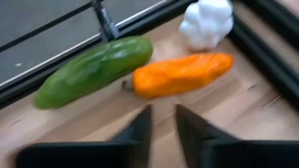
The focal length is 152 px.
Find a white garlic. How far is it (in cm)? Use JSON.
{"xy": [208, 21], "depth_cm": 16.8}
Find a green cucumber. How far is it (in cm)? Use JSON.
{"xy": [93, 70], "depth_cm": 17.6}
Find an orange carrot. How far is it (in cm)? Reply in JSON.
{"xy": [180, 74], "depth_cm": 16.5}
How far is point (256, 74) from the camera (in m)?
0.184
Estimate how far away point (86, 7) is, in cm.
151.1
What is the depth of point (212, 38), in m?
0.180
